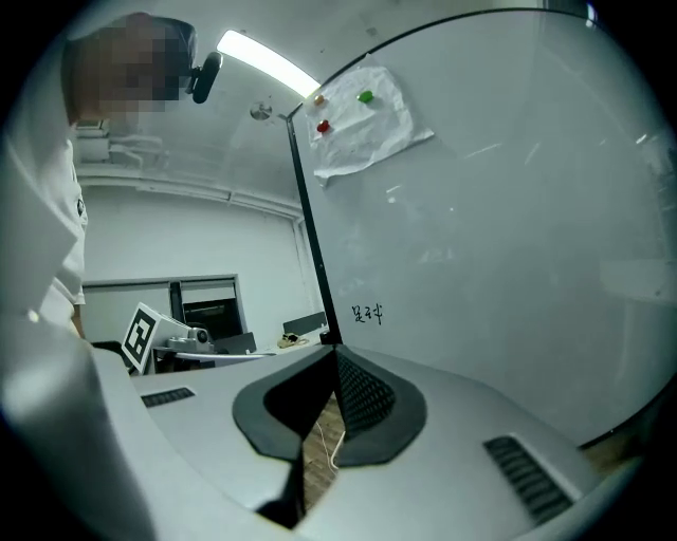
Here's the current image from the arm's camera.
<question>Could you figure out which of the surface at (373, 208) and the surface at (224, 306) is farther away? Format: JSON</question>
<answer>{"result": "surface at (224, 306)"}</answer>
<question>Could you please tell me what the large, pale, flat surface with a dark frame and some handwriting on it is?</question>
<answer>A whiteboard</answer>
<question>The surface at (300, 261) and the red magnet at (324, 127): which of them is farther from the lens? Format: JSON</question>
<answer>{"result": "surface at (300, 261)"}</answer>
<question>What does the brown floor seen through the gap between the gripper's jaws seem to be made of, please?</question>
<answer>Wood or wood-look flooring</answer>
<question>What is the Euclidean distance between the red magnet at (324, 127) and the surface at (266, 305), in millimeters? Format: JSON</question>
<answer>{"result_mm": 2255}</answer>
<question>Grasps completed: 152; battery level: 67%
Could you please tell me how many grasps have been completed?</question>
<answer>152 grasps have been completed.</answer>
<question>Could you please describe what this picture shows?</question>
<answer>A fisheye view over a gripper's grey and black jaws shows a large whiteboard with a crumpled white sheet pinned to it, a person in white on the left whose face is blurred, and a room with desks behind.</answer>
